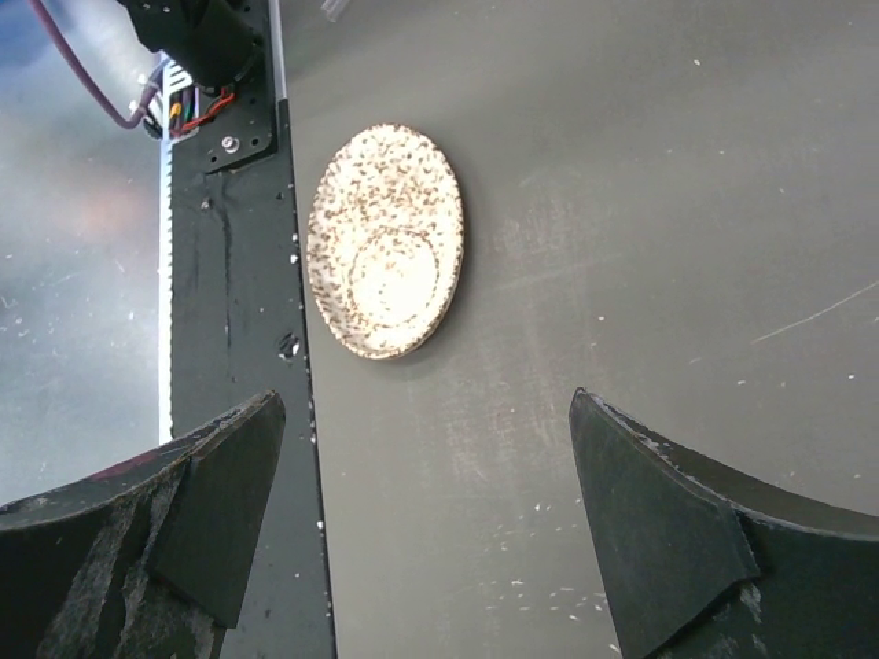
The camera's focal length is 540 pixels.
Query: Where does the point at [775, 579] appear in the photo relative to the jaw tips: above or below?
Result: In the photo, the point at [775, 579] is below the jaw tips.
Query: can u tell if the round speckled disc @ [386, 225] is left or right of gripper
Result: To bring the tool in line with the round speckled disc @ [386, 225], nudge it left.
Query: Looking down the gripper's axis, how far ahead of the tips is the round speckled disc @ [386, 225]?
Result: Looking down the gripper's axis, the fingertips are behind the round speckled disc @ [386, 225] by 212 mm.
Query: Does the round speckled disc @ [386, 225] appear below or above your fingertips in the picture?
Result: The round speckled disc @ [386, 225] appears above the fingertips in the picture.
